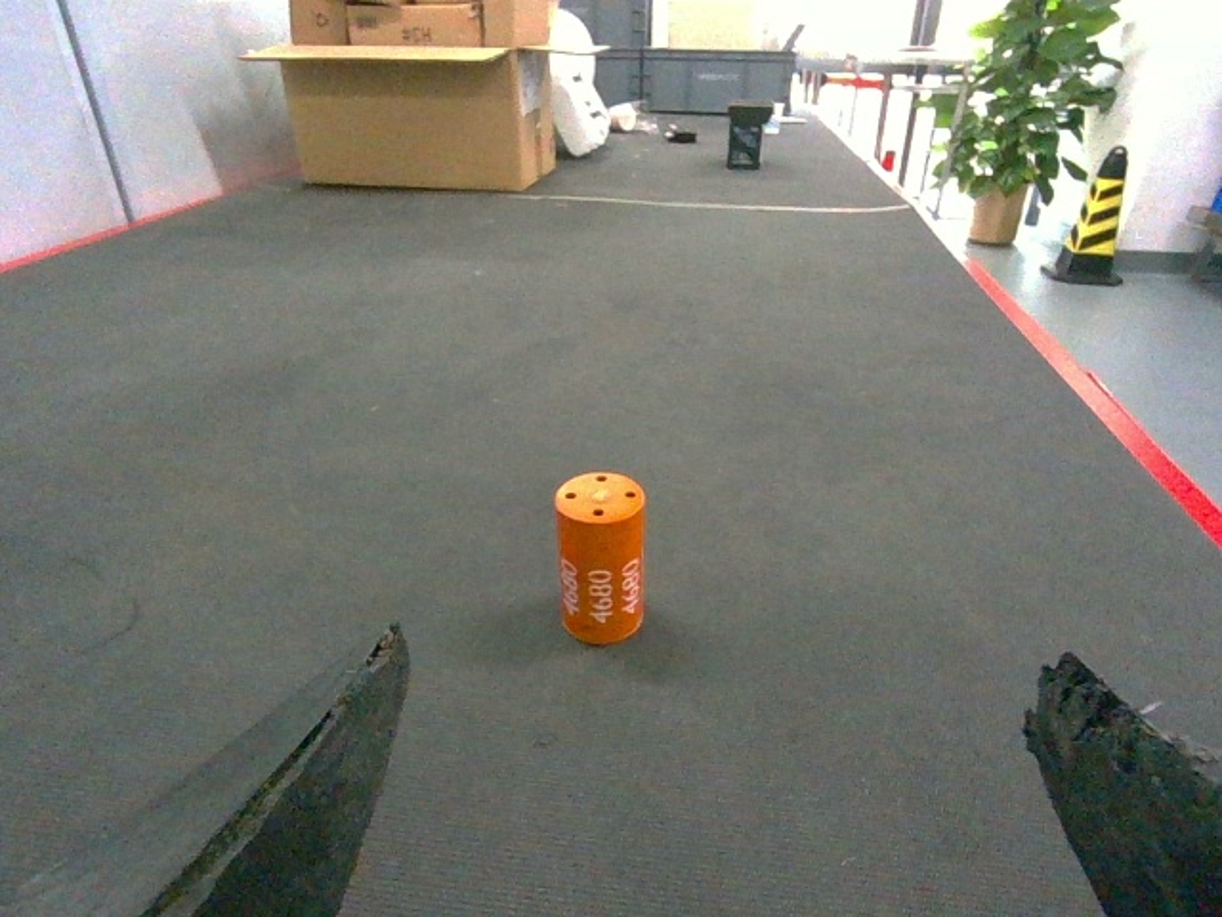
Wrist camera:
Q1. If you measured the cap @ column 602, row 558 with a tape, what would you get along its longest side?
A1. 91 mm

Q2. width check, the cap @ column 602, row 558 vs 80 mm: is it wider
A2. no

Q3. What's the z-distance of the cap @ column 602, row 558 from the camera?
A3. 374 mm

